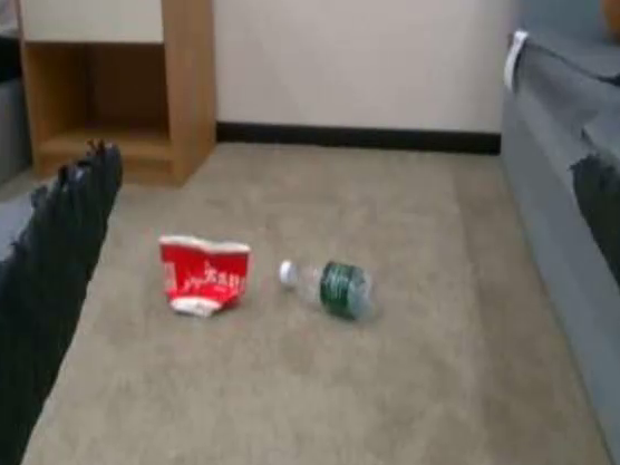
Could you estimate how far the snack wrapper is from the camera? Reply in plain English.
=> Estimated at 91.6 centimetres.
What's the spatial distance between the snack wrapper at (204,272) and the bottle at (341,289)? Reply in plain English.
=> Somewhere around 23.4 centimetres.
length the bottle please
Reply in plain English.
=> Around 16.7 centimetres, longest side.
